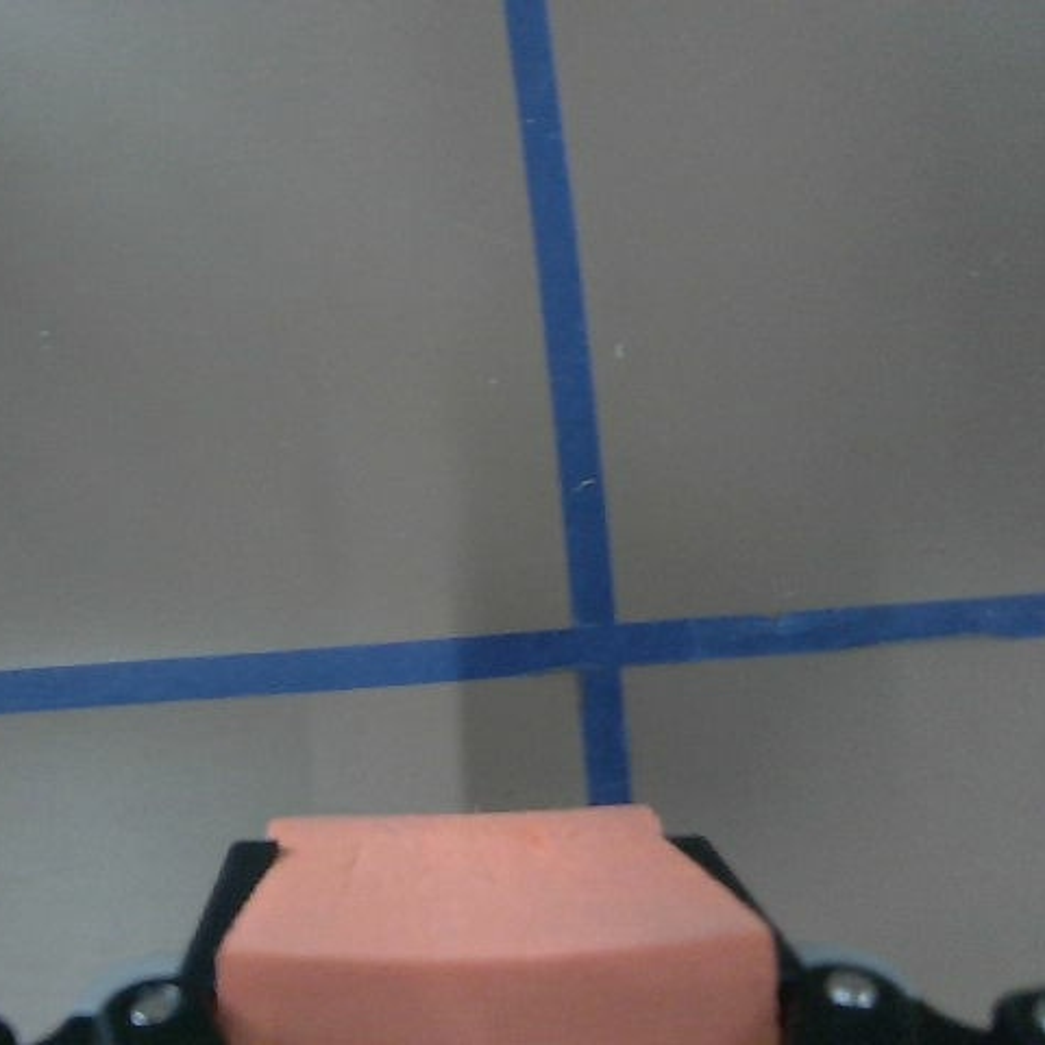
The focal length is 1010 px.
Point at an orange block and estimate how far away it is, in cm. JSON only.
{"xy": [564, 926], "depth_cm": 12.0}
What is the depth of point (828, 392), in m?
0.231
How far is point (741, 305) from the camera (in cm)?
23.3
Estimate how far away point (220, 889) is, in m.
0.131
